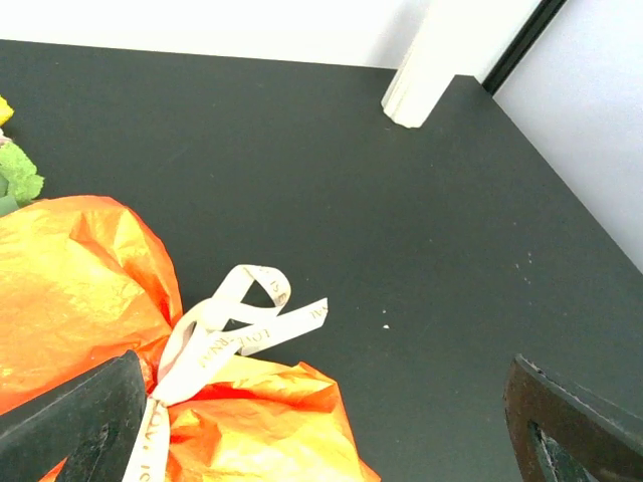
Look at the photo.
Of the surface at (280,186) and the surface at (517,149), the camera is farther from the surface at (517,149).
The distance from the camera to the surface at (598,388) comes out to 47.1cm.
By my estimate, the surface at (515,25) is 78.5cm from the camera.
Measured from the camera, the surface at (592,41) is 71.1cm away.
The surface at (124,384) appears at a camera distance of 8.6cm.
From the surface at (493,188) to the surface at (124,384) it is 65.2cm.
From the lens, the surface at (493,188) is about 63.9cm away.
